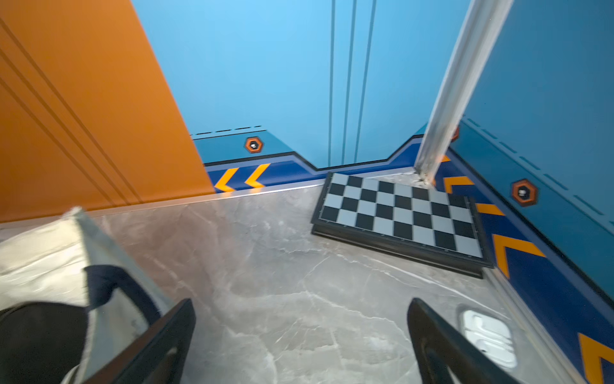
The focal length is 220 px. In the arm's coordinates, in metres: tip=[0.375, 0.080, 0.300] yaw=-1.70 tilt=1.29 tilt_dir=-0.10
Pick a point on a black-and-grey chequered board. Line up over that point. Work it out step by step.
Black-and-grey chequered board: pixel (425, 216)
Where the gripper would land: below the image
Gap right in the image ≈ 0.227 m
Gap up in the image ≈ 0.249 m
Image right, in the arm's axes = (cos(yaw), sin(yaw)) = (cos(-1.70), sin(-1.70)) = (-0.129, -0.992)
Image up, in the arm's axes = (-sin(yaw), cos(yaw)) = (0.992, -0.129)
Move = gap right × image right + gap up × image up = 0.227 × (-0.129, -0.992) + 0.249 × (0.992, -0.129) = (0.218, -0.257) m
New position = tip + move = (0.375, 0.080) + (0.218, -0.257) = (0.593, -0.177) m
Length of the move = √(0.218² + (-0.257)²) = 0.337 m
Already lined up (within 0.02 m)? 0.337 ≥ 0.02, so no
